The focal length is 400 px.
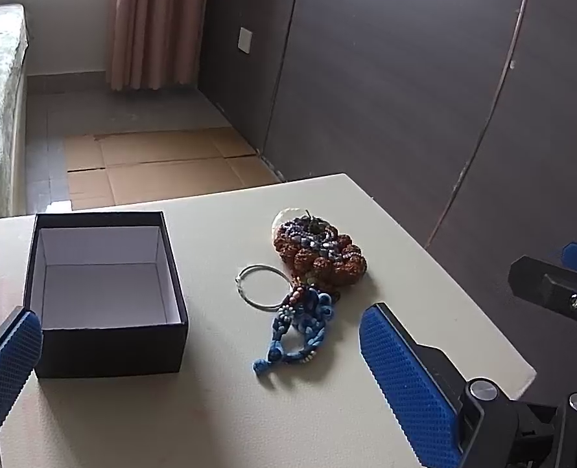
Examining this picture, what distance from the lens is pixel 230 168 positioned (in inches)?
53.40

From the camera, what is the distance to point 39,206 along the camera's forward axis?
0.97m

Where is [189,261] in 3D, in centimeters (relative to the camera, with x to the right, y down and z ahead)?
(-9.0, 2.6, 35.9)

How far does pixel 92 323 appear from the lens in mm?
274

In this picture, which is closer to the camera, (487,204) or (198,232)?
(198,232)

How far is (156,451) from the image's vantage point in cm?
21.9

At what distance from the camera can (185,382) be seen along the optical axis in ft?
0.87

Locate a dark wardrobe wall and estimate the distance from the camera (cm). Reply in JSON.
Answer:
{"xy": [426, 9], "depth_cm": 73.9}

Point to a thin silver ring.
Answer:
[260,287]

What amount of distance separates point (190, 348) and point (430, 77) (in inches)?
29.89

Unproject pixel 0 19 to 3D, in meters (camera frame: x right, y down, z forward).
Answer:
(-0.896, -0.693, 0.891)

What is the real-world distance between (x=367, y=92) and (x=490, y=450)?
992 mm

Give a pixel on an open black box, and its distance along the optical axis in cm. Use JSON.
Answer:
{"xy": [108, 294], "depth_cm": 30.1}

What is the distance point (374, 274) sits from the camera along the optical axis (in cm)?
40.9

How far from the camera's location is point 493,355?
1.155 ft

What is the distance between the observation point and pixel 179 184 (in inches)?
47.98

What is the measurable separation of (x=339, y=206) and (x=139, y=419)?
13.38 inches

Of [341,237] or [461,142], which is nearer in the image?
[341,237]

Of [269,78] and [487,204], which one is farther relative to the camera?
[269,78]

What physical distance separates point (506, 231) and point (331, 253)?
0.50 meters
